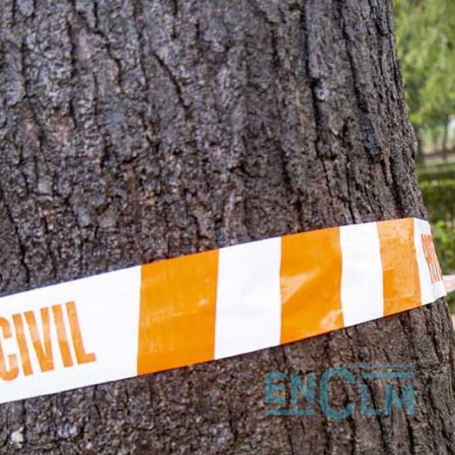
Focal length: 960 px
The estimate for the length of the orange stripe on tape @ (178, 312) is 10 centimetres.
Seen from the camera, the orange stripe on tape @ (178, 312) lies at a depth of 78 centimetres.
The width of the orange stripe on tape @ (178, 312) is 6 centimetres.
